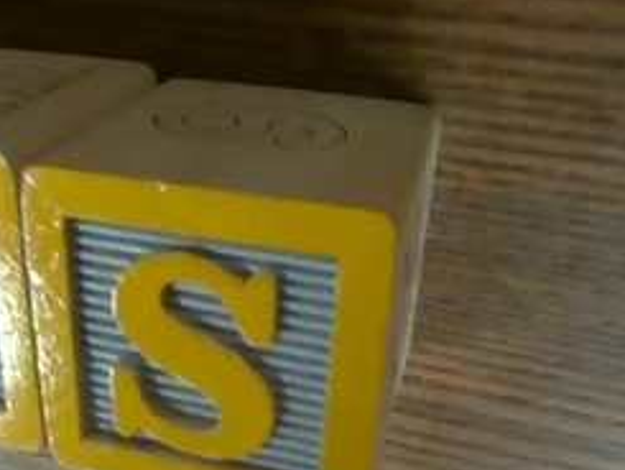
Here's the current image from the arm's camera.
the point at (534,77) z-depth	8.3 centimeters
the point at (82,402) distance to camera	7.2 centimeters
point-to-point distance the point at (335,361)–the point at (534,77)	3.7 centimeters
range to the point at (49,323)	6.9 centimeters
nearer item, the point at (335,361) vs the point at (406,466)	The point at (335,361)
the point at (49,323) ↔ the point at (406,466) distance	5.4 centimeters
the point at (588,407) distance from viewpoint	9.5 centimeters
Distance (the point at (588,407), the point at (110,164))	6.1 centimeters
